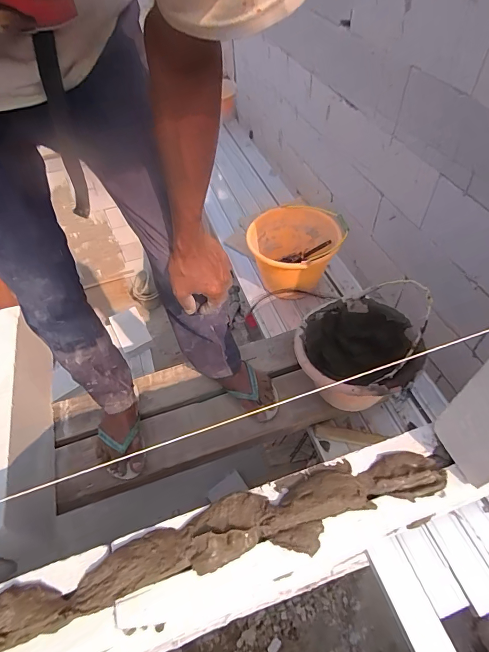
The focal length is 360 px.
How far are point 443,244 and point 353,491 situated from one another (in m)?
0.964

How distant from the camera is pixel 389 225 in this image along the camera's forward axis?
4.276ft

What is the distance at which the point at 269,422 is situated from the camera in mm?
964

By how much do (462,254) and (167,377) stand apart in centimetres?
91.2

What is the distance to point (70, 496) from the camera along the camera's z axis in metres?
0.847

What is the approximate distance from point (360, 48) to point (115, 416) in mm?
1363

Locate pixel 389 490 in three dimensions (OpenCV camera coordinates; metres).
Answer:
(0.152, 0.172, 0.382)

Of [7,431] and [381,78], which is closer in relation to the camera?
[7,431]

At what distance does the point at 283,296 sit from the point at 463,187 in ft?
1.957

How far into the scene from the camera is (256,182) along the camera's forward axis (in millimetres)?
1648

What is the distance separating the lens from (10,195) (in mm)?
509

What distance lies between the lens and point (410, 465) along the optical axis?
0.387 meters

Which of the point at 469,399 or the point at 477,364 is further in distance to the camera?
the point at 477,364

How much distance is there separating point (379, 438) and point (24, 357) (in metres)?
0.929

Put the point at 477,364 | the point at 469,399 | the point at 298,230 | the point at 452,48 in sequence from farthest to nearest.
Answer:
1. the point at 298,230
2. the point at 477,364
3. the point at 452,48
4. the point at 469,399

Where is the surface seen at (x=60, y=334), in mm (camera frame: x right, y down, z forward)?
(-326, 16, 644)

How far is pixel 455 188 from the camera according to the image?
100.2 cm

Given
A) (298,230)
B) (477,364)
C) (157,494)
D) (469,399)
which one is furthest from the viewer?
(157,494)

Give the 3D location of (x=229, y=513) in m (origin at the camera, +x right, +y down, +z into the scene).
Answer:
(-0.015, 0.192, 0.373)

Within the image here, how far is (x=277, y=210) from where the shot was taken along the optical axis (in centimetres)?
127.2

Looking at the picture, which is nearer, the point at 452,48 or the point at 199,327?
the point at 199,327

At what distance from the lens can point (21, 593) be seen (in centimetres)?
33.3

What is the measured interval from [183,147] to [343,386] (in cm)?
57.3
